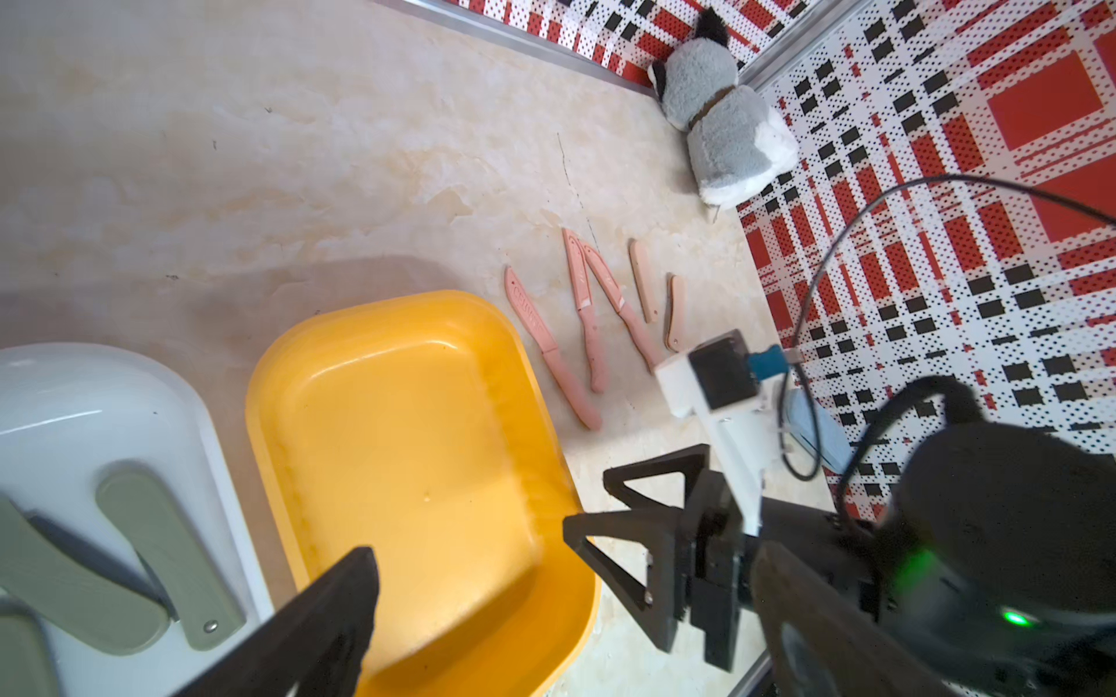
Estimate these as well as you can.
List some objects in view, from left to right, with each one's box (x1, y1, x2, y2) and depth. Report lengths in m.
1. yellow plastic tray: [246, 292, 600, 697]; 0.296 m
2. pink knife: [505, 266, 602, 430]; 0.384 m
3. pink knife: [562, 228, 608, 393]; 0.426 m
4. pink knife: [582, 244, 663, 370]; 0.459 m
5. small beige wooden piece: [629, 239, 660, 324]; 0.484 m
6. gray plush toy: [649, 8, 797, 209]; 0.529 m

